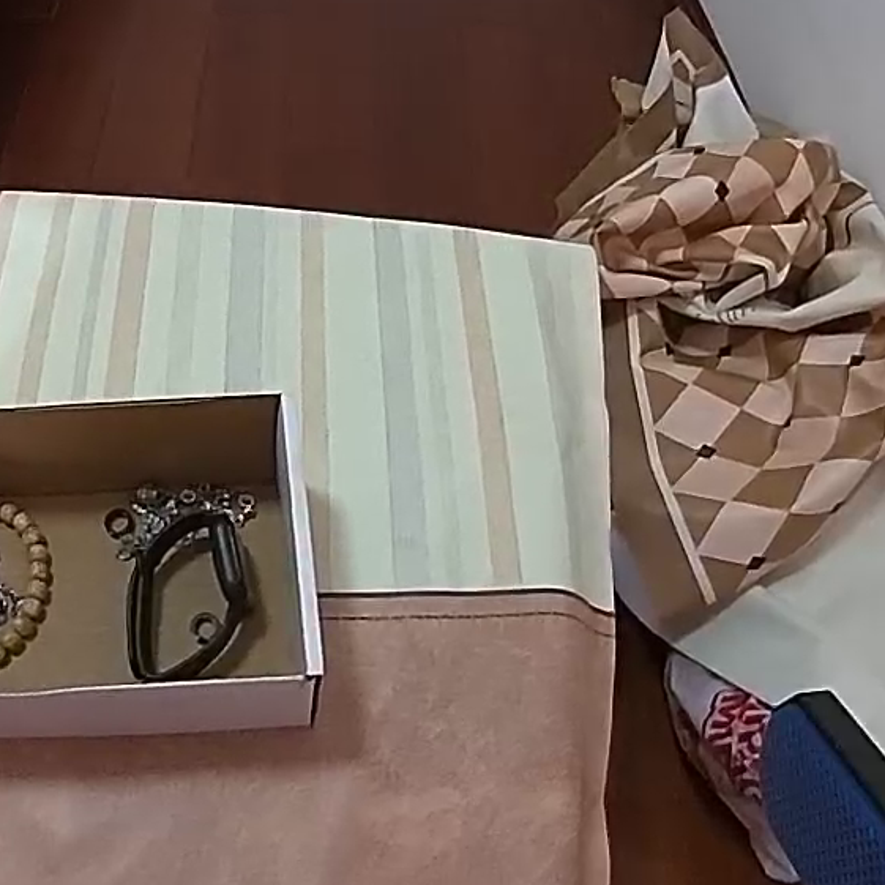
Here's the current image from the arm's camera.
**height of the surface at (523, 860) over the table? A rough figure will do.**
approximately 0 inches

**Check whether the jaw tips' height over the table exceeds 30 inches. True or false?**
false

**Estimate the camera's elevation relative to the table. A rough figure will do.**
approximately 16 inches

